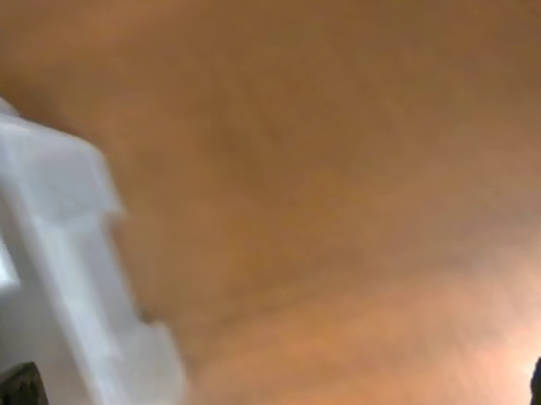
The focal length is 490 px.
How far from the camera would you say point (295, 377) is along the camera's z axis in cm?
39.8

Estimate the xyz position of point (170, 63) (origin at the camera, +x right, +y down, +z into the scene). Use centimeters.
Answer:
(-8.1, -11.3, 39.5)

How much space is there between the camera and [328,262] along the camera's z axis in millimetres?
387

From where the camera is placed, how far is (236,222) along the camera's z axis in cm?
39.5

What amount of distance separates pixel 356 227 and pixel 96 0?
0.282 m

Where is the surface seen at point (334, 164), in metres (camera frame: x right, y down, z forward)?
(0.050, -0.030, 0.380)

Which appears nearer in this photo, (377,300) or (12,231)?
(377,300)

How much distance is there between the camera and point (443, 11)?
0.360 metres

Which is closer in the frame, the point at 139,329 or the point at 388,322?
the point at 388,322

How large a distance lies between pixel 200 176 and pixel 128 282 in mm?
111

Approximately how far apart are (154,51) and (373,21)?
0.175 metres

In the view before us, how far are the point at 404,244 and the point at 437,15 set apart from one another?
0.175 metres

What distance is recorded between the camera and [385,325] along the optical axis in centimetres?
38.4

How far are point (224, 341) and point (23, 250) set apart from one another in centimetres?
19.3

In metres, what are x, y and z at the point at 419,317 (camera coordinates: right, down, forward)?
(0.118, 0.092, 0.379)

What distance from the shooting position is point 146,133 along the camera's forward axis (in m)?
0.402

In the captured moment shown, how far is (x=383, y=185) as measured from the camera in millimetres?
376

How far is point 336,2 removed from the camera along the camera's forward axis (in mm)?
371

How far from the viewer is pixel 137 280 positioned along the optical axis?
0.412 meters

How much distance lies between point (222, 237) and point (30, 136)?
161mm
